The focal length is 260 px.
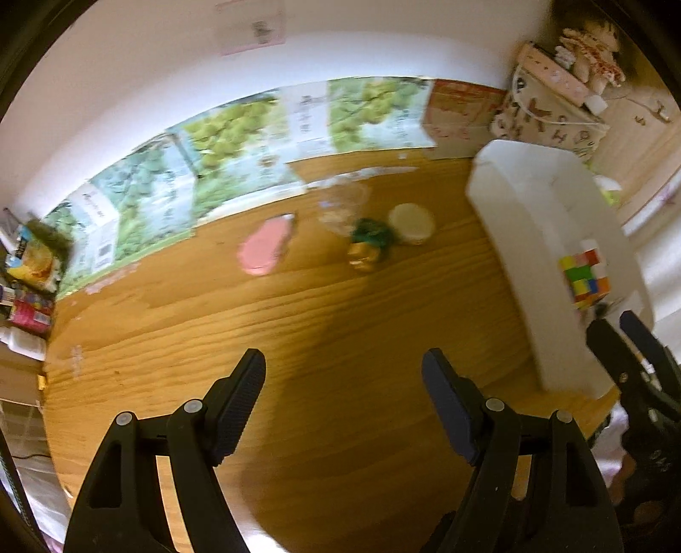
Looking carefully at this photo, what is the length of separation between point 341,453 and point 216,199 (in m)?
0.34

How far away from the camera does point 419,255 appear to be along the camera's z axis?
281 mm

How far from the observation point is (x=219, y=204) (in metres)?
0.31

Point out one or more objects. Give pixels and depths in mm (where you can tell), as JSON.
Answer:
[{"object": "clear plastic cup", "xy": [342, 209]}, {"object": "colourful puzzle cube", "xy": [585, 274]}, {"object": "white bin", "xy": [541, 238], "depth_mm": 195}, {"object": "cream round jar", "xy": [411, 223], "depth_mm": 278}]

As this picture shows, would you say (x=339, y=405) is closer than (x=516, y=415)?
No

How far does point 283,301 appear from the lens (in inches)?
10.28

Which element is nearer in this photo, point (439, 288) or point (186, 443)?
point (186, 443)

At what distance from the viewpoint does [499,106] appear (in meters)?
0.34

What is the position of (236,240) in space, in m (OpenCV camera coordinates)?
(-0.123, -0.052, 0.288)

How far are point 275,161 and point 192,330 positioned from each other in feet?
0.82

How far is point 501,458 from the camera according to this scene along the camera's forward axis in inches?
1.88

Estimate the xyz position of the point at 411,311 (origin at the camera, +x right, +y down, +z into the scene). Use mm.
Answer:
(72, 27, 258)

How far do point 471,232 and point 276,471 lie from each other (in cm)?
34.5

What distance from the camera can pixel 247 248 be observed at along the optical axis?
26.6 centimetres

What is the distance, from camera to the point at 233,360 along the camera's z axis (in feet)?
0.78

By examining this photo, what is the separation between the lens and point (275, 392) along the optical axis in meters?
0.23

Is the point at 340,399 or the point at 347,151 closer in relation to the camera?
the point at 340,399

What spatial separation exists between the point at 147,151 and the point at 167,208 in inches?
3.67
